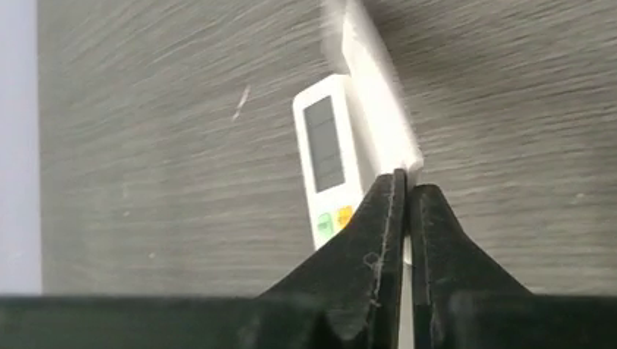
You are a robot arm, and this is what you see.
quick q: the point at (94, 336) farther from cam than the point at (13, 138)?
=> no
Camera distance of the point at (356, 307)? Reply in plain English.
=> 3.1 inches, roughly.
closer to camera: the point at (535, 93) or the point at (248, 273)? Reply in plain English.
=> The point at (535, 93) is closer.
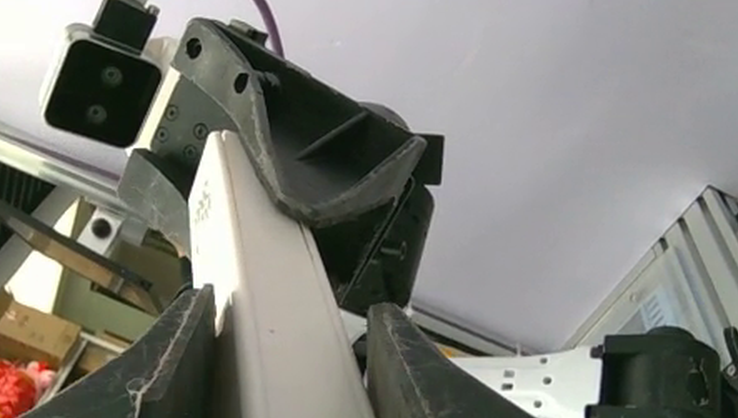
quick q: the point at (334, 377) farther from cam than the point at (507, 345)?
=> no
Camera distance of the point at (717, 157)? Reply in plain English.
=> 29.4 inches, roughly.
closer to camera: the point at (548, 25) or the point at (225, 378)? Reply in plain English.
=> The point at (225, 378) is closer.
